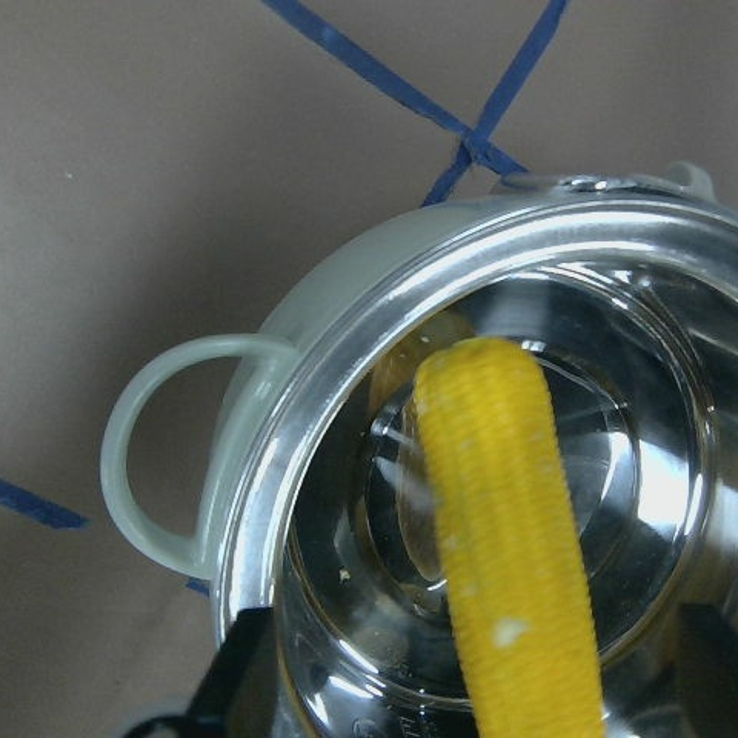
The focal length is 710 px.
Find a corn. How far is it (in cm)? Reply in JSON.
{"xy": [506, 523], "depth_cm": 22.6}
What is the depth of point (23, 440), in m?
0.305
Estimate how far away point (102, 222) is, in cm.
29.8
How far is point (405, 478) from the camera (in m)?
0.302
